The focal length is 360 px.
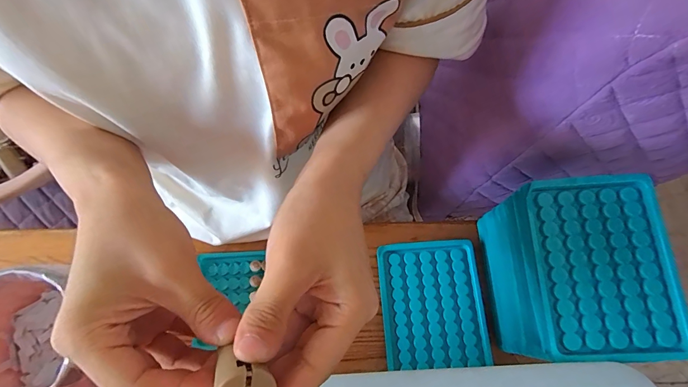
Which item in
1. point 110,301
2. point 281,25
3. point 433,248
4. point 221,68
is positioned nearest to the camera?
point 110,301

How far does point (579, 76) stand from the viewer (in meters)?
0.231

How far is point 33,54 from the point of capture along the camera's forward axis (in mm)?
188

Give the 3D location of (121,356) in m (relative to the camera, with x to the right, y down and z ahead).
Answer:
(-0.093, 0.068, 0.149)

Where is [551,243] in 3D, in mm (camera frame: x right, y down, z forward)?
(156, 37, 264)

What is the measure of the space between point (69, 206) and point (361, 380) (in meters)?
0.498

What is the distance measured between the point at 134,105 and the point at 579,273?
320 millimetres

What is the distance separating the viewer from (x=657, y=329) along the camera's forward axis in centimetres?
23.9

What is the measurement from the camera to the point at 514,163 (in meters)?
0.334

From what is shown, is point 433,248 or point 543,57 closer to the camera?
point 543,57

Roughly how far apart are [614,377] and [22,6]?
0.389m

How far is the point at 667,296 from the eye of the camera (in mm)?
245

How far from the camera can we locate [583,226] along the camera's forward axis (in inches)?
10.46

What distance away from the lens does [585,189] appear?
27.2 cm

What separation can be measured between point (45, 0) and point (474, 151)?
331 millimetres

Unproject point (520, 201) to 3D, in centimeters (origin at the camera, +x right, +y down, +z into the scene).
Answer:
(14.1, 0.6, 28.2)

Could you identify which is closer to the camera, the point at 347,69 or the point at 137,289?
the point at 137,289

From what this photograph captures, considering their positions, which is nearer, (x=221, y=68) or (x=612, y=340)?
(x=221, y=68)

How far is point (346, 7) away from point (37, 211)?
543 mm

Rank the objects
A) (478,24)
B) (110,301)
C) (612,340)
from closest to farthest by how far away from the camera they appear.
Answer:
(110,301), (612,340), (478,24)

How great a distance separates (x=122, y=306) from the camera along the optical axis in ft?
0.519

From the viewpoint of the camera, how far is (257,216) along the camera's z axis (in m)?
0.343

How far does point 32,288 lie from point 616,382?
0.488 metres
